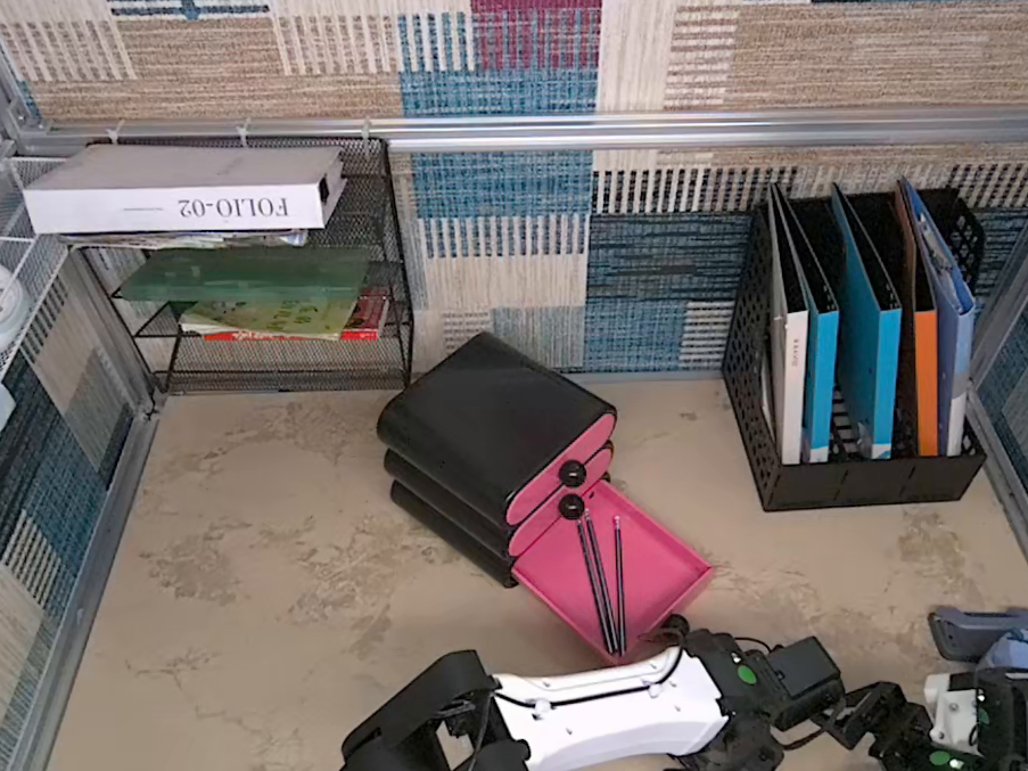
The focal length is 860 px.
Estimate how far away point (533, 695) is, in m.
0.54
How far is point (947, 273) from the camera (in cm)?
91.3
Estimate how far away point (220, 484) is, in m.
1.14
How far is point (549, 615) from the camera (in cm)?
96.0
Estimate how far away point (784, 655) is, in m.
0.70
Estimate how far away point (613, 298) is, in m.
1.18
